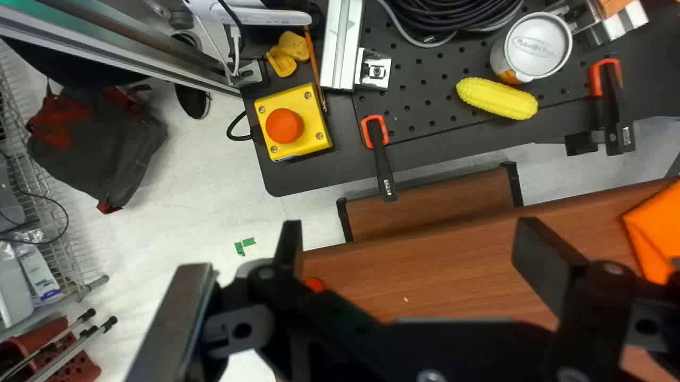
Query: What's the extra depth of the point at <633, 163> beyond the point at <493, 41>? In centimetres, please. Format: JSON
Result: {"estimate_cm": 66.1}
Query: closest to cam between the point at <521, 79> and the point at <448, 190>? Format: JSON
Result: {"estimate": "point at <521, 79>"}
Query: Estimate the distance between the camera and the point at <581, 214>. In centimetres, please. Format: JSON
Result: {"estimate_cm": 44.1}
